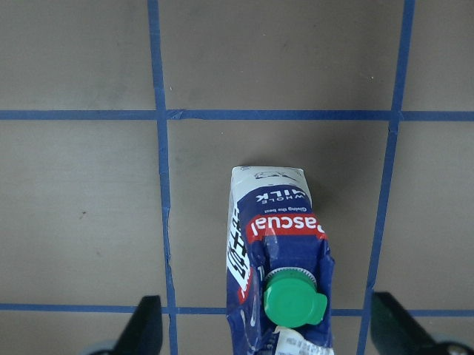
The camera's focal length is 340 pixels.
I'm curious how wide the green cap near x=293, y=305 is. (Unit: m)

0.035

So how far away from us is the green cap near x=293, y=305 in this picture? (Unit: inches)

7.5

